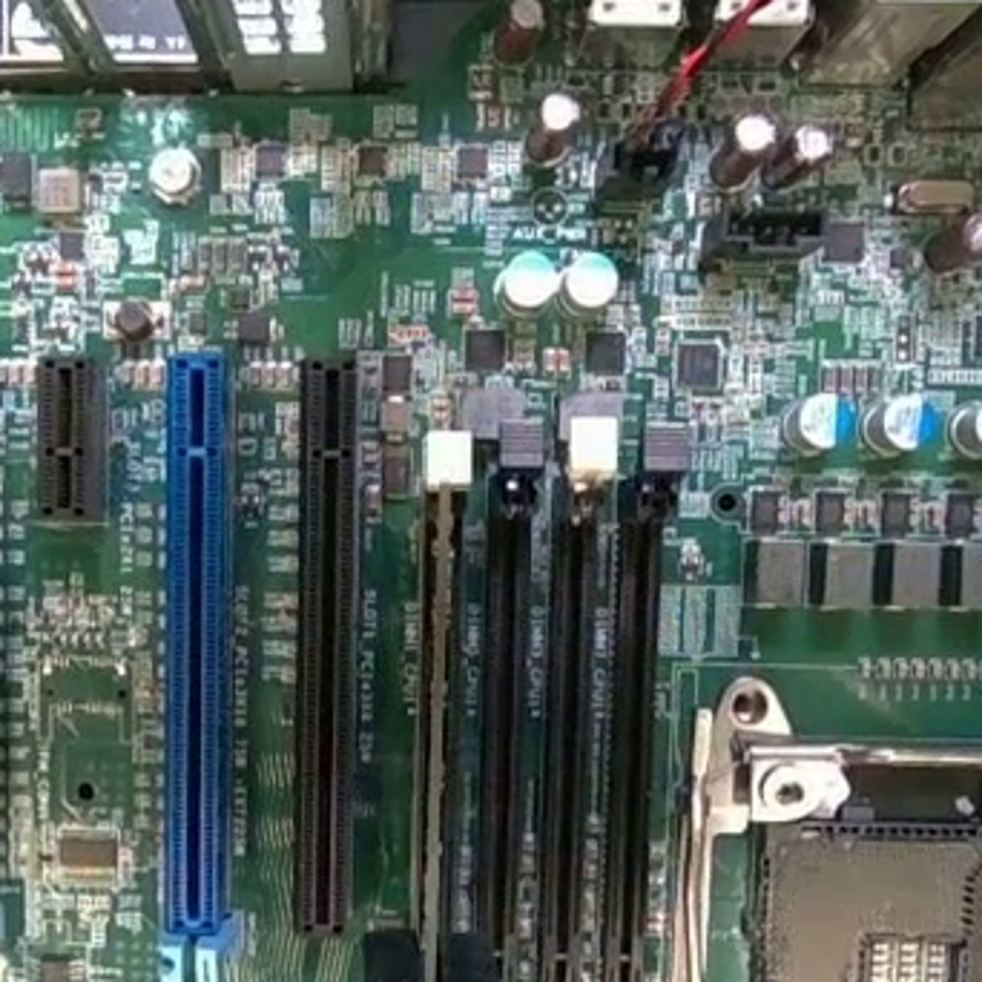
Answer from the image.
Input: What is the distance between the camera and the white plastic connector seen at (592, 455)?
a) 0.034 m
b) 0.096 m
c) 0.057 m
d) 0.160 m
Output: d
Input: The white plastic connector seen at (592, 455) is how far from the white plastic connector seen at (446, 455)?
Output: 0.021 m.
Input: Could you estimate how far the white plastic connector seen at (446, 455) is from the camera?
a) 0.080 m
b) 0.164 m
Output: b
